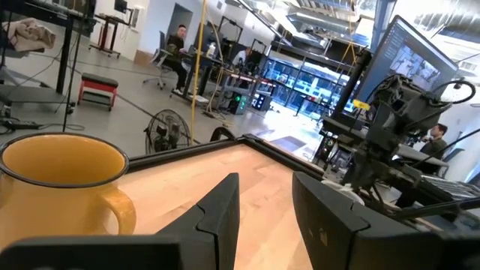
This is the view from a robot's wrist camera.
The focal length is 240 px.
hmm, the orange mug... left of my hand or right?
left
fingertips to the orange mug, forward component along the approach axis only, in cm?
14.6 centimeters
